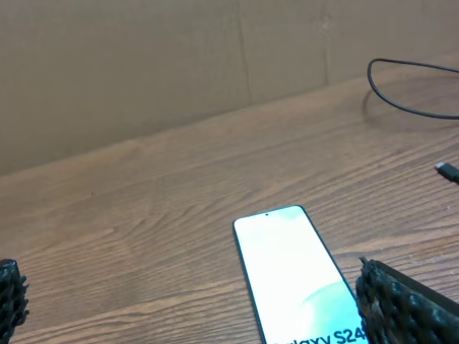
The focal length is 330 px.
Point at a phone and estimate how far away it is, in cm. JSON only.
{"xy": [301, 293], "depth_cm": 25.9}
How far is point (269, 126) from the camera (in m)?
0.535
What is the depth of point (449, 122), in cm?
42.1
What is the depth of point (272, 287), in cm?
27.0
